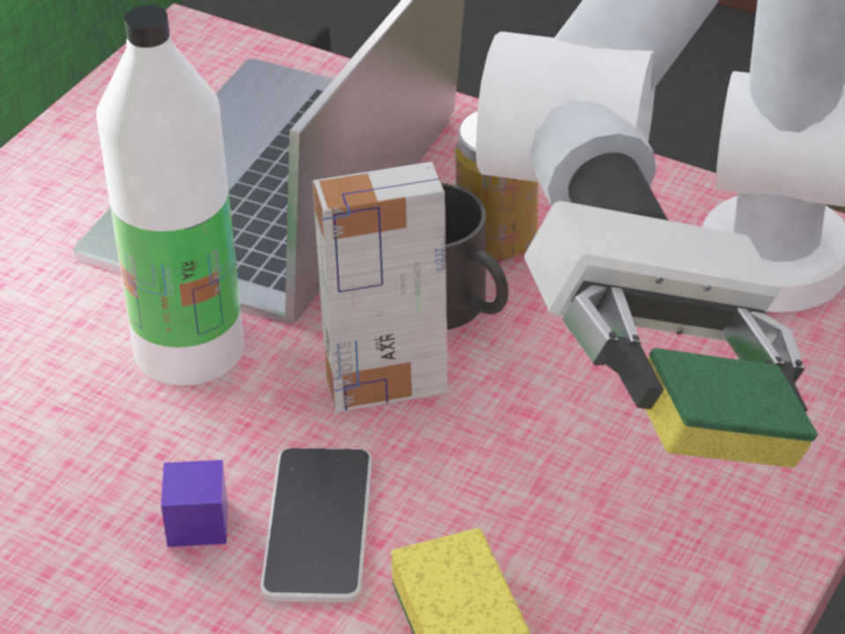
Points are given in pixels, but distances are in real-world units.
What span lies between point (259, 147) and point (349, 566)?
0.498 meters

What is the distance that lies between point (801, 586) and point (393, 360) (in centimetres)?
34.6

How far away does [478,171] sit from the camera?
162.4cm

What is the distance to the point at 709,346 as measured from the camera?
160.2 centimetres

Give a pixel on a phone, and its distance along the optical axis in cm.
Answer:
(318, 526), 145.5 cm

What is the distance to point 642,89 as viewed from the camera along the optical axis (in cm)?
126.3

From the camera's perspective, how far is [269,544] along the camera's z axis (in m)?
1.442

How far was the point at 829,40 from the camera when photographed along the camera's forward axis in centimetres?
149.3

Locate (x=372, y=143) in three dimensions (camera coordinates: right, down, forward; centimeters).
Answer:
(-4.1, -14.1, 165.2)

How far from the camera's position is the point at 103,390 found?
5.175 ft

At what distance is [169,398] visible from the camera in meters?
1.569

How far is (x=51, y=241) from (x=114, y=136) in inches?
12.04

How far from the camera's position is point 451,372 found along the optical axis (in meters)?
1.585

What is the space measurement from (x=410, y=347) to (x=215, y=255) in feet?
0.531

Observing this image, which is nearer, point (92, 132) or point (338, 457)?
point (338, 457)

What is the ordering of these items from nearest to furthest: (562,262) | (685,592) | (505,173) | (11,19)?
(562,262), (505,173), (685,592), (11,19)

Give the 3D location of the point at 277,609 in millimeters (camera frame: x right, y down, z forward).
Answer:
(-101, 204, 1408)

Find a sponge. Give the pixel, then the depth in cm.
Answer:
[728, 409], 109.8 cm

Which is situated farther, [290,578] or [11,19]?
[11,19]
